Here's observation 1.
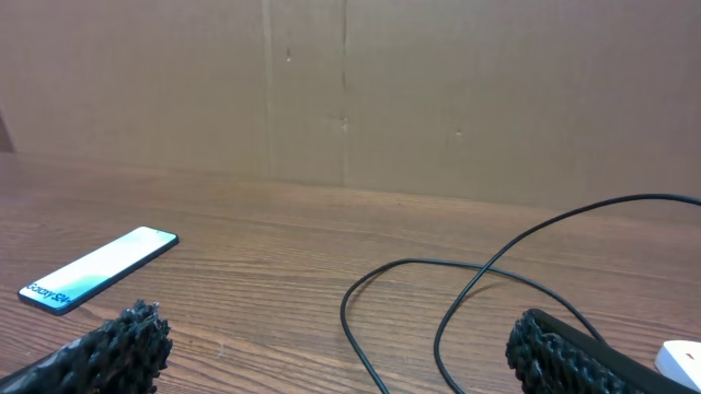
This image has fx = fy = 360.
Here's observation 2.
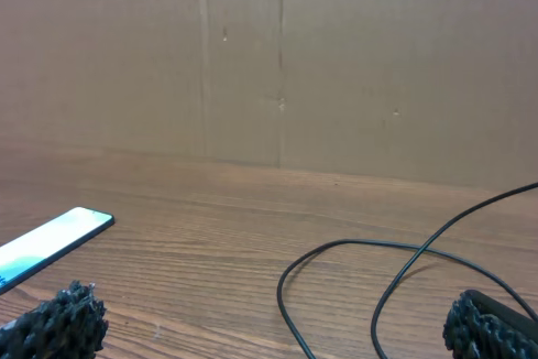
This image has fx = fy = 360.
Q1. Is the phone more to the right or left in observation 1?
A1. Left

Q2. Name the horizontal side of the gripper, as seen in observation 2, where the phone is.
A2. Left

